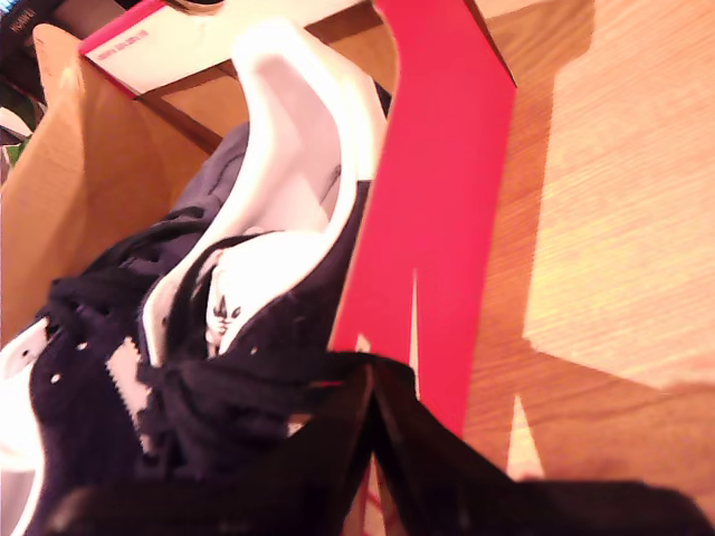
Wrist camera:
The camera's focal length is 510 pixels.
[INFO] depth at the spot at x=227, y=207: 19.9 cm
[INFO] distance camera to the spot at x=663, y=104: 19.2 cm
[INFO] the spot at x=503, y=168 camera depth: 22.3 cm
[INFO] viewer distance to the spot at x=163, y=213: 31.6 cm
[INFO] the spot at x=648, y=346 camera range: 16.1 cm
